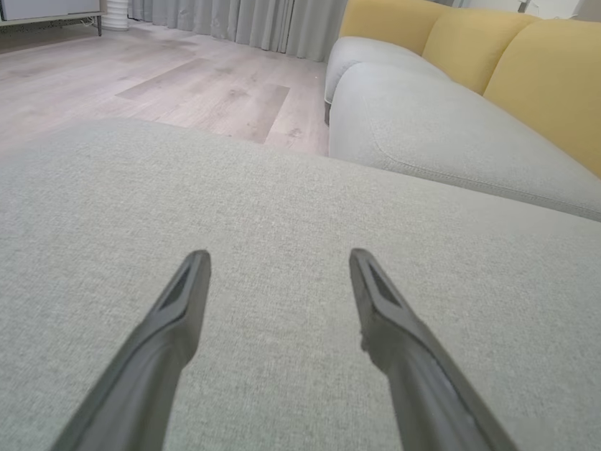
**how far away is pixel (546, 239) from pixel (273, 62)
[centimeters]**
301.4 centimeters

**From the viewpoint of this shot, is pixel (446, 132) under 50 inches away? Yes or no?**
Yes

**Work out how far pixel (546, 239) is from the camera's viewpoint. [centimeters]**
37.9 centimeters

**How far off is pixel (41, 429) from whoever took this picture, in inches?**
5.8 inches

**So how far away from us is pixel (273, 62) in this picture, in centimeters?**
299.9 centimeters

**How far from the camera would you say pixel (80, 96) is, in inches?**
57.2 inches

